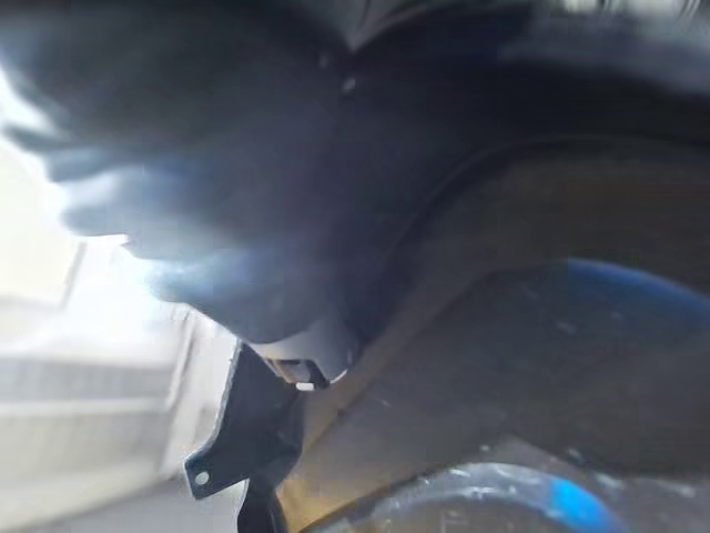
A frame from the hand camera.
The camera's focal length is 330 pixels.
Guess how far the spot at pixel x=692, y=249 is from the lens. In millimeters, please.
About 60 mm

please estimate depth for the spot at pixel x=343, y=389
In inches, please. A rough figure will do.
About 4 in

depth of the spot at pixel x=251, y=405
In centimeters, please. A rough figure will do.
About 9 cm

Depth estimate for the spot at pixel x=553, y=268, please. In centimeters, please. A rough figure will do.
About 8 cm

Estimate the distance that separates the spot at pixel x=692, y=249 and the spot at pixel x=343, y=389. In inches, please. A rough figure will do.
About 3 in

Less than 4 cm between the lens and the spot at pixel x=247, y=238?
No

